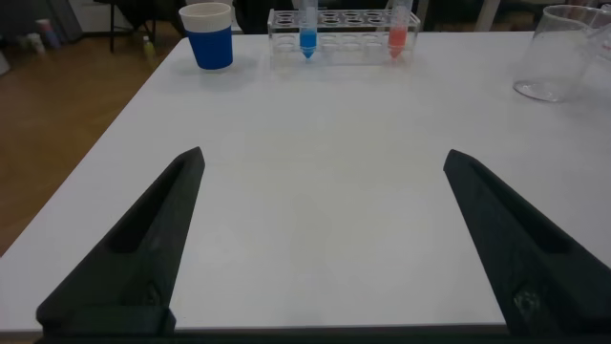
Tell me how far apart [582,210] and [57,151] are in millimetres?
1928

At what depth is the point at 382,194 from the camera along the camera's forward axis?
30.2 cm

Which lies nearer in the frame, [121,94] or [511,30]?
[121,94]

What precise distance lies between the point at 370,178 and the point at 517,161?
170 mm

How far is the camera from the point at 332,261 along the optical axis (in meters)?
0.25

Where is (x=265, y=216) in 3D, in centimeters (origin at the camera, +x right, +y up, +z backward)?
(-3.2, -4.2, -28.3)

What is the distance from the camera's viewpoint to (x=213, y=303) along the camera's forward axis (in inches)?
8.85

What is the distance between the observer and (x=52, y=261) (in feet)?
0.82

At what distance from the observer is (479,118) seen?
40.0 centimetres

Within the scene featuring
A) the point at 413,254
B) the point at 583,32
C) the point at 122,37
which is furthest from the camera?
the point at 122,37

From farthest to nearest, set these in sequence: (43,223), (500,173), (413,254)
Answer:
(500,173)
(43,223)
(413,254)

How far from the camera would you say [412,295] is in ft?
0.74

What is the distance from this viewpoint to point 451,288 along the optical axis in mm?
231

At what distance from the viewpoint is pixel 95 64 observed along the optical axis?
7.513ft

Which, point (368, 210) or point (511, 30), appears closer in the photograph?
point (368, 210)

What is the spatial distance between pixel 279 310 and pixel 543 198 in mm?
273

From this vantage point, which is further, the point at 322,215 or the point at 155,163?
the point at 155,163

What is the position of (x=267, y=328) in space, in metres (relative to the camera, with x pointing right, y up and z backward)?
(-0.022, -0.108, -0.212)

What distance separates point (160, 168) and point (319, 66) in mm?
310

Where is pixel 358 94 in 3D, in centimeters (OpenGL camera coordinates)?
(8.4, 11.1, -44.7)

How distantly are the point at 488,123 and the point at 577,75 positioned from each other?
13.3 cm

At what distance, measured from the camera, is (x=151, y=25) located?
2.83m

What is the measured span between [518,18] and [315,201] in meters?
3.72
